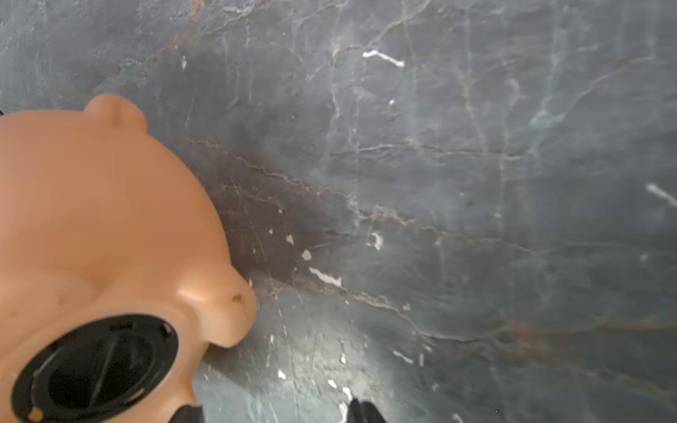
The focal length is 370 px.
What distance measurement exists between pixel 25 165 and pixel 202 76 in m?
0.10

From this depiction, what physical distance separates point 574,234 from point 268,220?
3.84 inches

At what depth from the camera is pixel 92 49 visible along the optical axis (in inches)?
8.27

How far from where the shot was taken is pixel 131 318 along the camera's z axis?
93 mm

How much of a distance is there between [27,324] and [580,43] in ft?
0.50

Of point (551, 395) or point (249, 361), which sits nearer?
point (551, 395)

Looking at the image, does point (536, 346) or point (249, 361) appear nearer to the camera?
point (536, 346)

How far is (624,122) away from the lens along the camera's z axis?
106 millimetres

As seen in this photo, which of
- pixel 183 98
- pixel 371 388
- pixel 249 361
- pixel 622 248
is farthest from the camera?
pixel 183 98

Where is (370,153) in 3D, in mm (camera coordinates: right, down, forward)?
(10, -19, 133)

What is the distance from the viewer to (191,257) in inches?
3.93

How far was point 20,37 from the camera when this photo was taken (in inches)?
10.04

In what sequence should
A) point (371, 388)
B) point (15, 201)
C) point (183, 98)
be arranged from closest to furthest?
point (15, 201)
point (371, 388)
point (183, 98)

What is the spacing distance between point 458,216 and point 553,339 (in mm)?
38

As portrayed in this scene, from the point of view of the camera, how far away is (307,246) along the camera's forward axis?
0.465ft

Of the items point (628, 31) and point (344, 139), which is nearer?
point (628, 31)

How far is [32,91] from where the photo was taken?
0.796 ft

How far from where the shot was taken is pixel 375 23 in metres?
0.13

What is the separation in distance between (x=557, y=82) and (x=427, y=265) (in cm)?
5.8

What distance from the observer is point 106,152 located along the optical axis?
0.306ft

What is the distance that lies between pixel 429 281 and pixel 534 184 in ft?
0.13

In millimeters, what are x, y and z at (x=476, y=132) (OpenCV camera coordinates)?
(39, -22, 119)

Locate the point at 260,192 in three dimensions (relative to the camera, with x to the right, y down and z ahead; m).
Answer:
(-0.033, -0.007, 0.152)
